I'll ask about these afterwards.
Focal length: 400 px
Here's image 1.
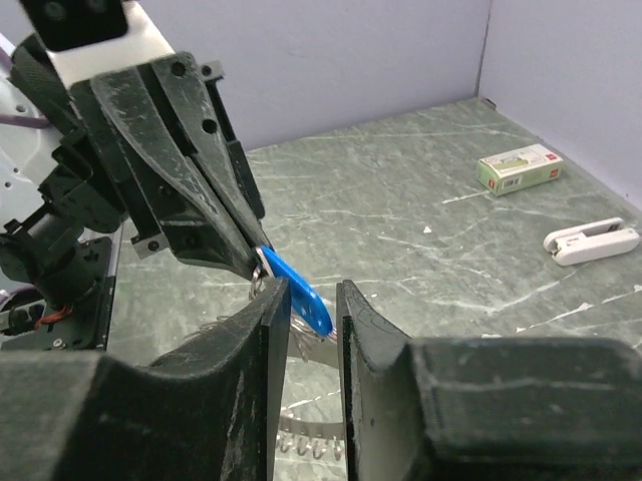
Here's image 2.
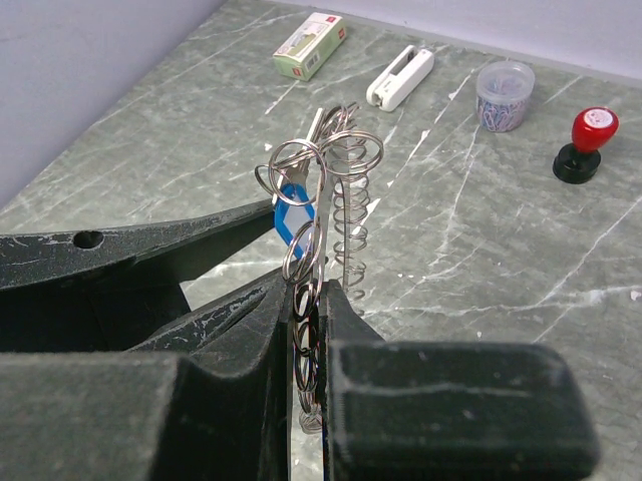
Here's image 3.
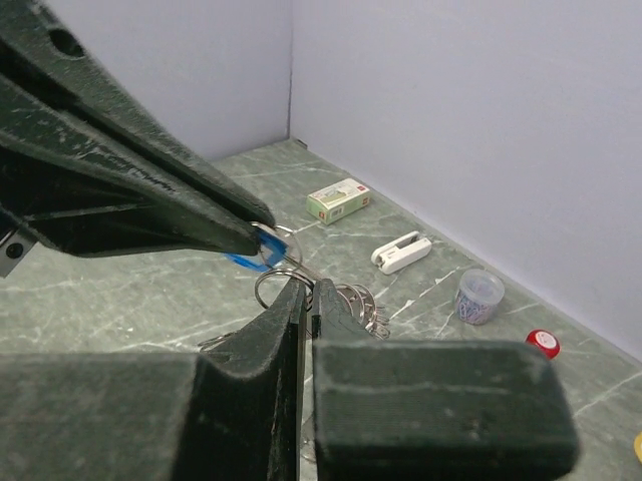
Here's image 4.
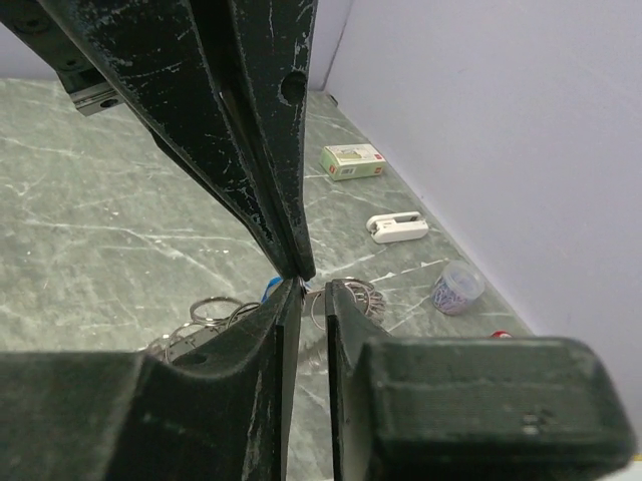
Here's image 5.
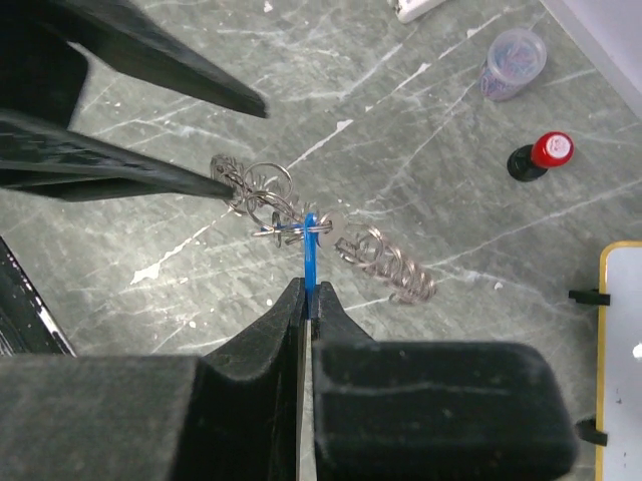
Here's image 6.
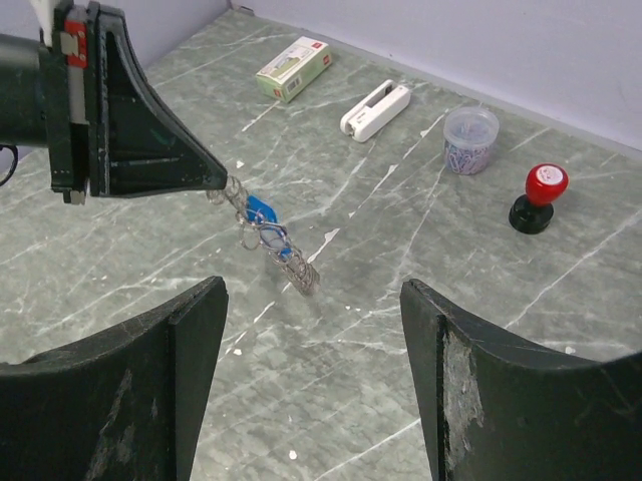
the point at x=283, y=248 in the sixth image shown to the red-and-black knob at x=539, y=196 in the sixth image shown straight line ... 250 millimeters
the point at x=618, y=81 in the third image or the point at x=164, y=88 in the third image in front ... The point at x=618, y=81 in the third image
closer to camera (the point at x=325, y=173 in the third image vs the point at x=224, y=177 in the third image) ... The point at x=224, y=177 in the third image
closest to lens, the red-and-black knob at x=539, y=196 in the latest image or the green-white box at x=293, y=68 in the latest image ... The red-and-black knob
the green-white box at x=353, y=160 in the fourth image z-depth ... 690 millimeters
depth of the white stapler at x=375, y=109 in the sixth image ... 518 millimeters
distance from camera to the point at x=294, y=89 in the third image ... 887 millimeters
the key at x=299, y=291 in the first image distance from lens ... 149 millimeters
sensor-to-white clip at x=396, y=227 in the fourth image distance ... 617 millimeters
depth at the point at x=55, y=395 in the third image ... 31 millimeters
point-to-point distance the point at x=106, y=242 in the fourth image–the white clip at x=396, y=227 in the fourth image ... 400 millimeters
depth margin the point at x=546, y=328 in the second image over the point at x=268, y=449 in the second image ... 277 millimeters
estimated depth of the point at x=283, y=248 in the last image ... 347 millimeters
